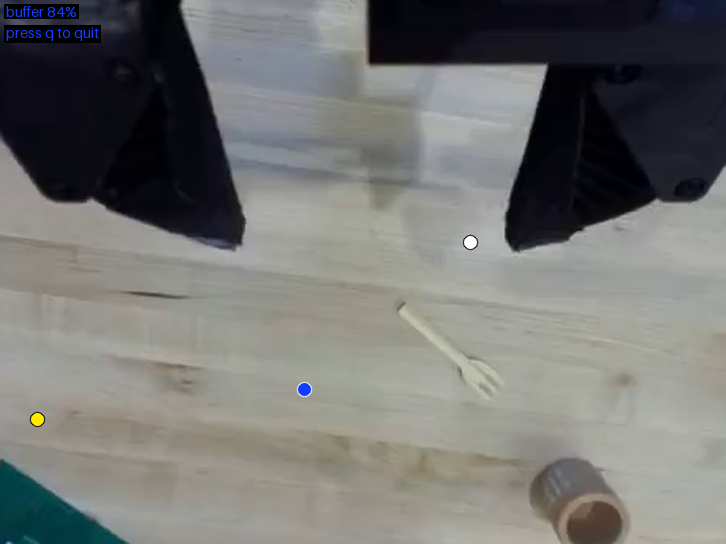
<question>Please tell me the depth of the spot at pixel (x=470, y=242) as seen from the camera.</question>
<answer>Roughly 478 mm.</answer>
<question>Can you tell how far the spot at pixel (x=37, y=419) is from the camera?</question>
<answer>Roughly 515 mm.</answer>
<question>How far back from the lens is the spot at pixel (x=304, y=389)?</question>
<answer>Roughly 503 mm.</answer>
